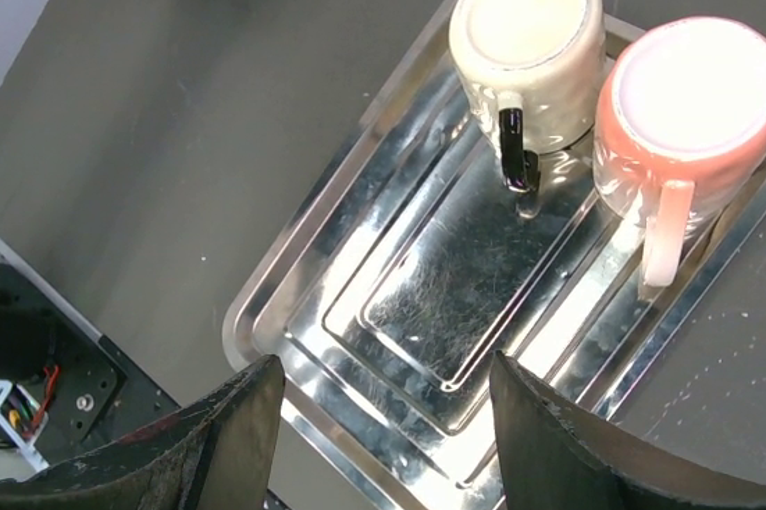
sideways alignment to the mug at pixel (695, 95) (centimeters) = 14.2 right
forward distance from fingertips along the approach axis to the mug at pixel (695, 95) (centimeters) = 15.2
the handle at pixel (665, 236) depth estimate (centimeters) = 27.5
lateral correction for the handle at pixel (665, 236) = right
